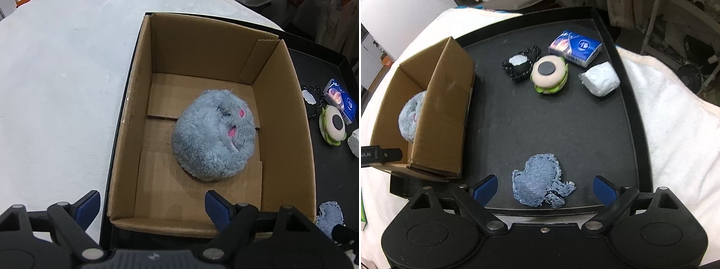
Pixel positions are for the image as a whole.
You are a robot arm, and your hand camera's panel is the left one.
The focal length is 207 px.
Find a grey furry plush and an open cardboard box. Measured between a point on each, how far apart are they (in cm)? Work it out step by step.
Grey furry plush: at (214, 137), depth: about 16.3 cm
Open cardboard box: at (286, 115), depth: about 17.2 cm
Difference in the image plane: about 8.5 cm
Depth difference = 17.2 - 16.3 = 0.9 cm
Straight-line distance = sqrt(difference in the image plane^2 + depth difference^2) = sqrt(8.5^2 + 0.9^2) = 8.5 cm
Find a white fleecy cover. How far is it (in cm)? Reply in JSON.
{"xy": [31, 93], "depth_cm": 27.9}
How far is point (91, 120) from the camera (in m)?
0.253
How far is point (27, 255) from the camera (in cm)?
5.1
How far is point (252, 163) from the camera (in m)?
0.215
